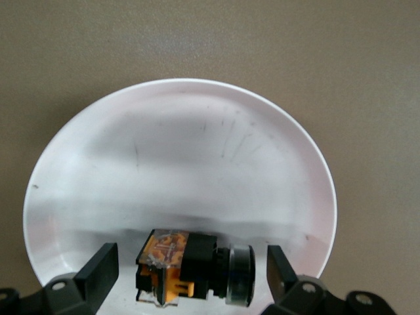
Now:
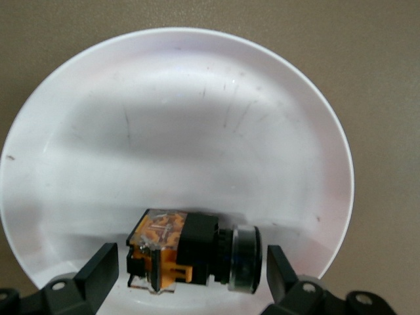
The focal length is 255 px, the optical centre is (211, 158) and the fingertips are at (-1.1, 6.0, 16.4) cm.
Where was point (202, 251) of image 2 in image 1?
[202, 269]
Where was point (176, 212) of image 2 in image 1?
[179, 232]
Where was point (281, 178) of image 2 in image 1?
[273, 201]
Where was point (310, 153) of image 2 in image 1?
[298, 179]
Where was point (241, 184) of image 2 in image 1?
[237, 205]
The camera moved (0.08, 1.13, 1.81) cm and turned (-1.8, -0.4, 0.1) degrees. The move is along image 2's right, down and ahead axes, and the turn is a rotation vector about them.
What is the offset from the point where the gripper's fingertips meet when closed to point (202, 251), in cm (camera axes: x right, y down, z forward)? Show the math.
Same point in image 1: (202, 269)
Lens distortion: small
Without the rotation = (202, 269) rotated by (1.8, 0.4, -0.1) degrees = (204, 260)
Shift in y = 260 - 251 = 9 px, too small to triangulate
Depth by eye ≈ 12.5 cm
Right of the camera = (x - centre x) · depth / focal length = (202 - 211) · 12.5 / 255 = -0.4 cm
Down from the camera = (y - centre y) · depth / focal length = (251 - 158) · 12.5 / 255 = 4.6 cm
From the fingertips = (right, down, depth) - fingertips = (-0.4, 4.6, 12.5) - (-1.1, 6.0, 16.4) = (0.7, -1.4, -3.9) cm
Would closing now pinch that exact spot? no
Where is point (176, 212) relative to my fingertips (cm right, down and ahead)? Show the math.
Same point in image 1: (179, 232)
Lens distortion: small
Without the rotation = (179, 232) rotated by (1.8, 0.4, -0.1) degrees = (181, 223)
Shift in y = 223 - 212 = 11 px
Pixels from centre = 223 - 158 = 65 px
Depth = (focal length · move down - pixels from centre · move ahead) / shift = (255 · 1.13 - 65 · 1.81) / 11 = (288.15 - 117.65) / 11 = 170.5 / 11 = 15.5 cm
Right of the camera = (x - centre x) · depth / focal length = (176 - 211) · 15.5 / 255 = -2.1 cm
Down from the camera = (y - centre y) · depth / focal length = (212 - 158) · 15.5 / 255 = 3.3 cm
From the fingertips = (right, down, depth) - fingertips = (-2.1, 3.3, 15.5) - (-1.1, 6.0, 16.4) = (-1.0, -2.7, -0.9) cm
Would closing now pinch that exact spot? no
